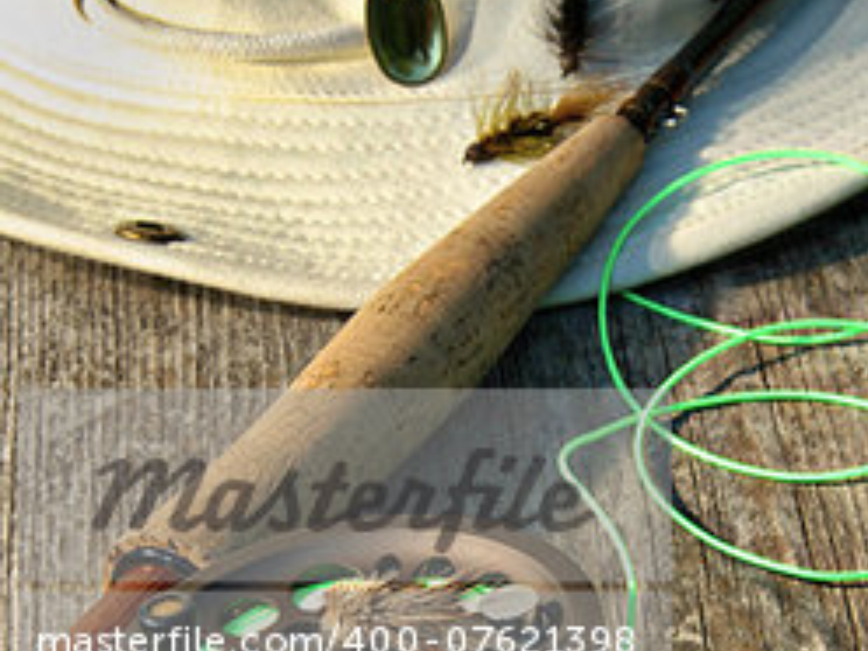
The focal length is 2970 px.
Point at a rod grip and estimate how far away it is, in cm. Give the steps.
Pixel: (418, 334)
Edge pixels: (117, 551), (642, 138)
Span in the image = √((642 − 117)² + (551 − 138)²) = 668 px
Physical span ≈ 13.3 cm
Depth = focal length × physical span ÷ span in the image = 2970 × 13.3 ÷ 668 = 59.1 cm
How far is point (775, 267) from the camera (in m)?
0.657
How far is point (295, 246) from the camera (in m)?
0.646
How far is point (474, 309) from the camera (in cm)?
59.6
